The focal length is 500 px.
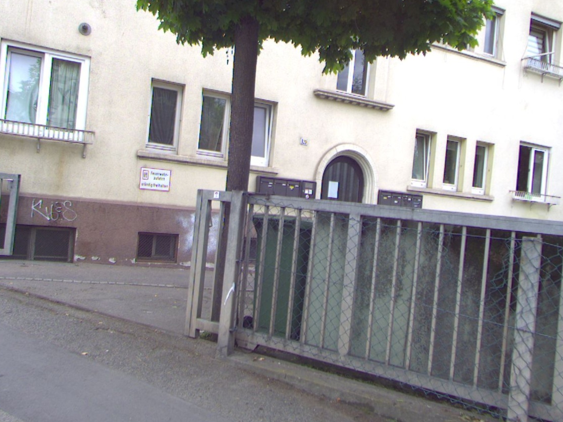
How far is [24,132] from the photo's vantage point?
702cm

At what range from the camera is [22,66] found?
23.7ft

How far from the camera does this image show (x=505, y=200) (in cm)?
1154

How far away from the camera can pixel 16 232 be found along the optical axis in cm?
713

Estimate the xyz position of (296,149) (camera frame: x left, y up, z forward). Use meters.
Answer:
(-0.27, 1.09, 9.05)

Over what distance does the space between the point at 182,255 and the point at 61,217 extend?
1940 millimetres

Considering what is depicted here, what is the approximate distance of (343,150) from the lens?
9.41m

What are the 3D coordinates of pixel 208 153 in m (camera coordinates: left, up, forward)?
(1.26, 0.95, 8.51)

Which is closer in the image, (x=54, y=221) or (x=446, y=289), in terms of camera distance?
(x=446, y=289)

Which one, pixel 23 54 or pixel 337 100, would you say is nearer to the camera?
pixel 23 54

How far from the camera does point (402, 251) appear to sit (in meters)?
3.38

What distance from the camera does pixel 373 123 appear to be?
9777mm

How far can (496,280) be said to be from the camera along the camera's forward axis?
318cm

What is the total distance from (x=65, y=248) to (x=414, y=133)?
695 centimetres

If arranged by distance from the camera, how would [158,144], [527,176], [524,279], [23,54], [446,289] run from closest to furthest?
1. [524,279]
2. [446,289]
3. [23,54]
4. [158,144]
5. [527,176]

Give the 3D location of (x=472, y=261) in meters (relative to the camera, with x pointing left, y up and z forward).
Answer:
(-1.24, -0.31, 3.26)

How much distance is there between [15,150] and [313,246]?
5401 millimetres

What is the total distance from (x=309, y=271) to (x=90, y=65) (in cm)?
529

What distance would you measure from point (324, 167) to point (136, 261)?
3.76 m

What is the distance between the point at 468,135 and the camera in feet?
35.7

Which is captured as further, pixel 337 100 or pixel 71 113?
pixel 337 100

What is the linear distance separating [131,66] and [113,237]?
2607mm

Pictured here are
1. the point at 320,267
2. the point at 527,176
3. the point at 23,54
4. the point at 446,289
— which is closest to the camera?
the point at 446,289
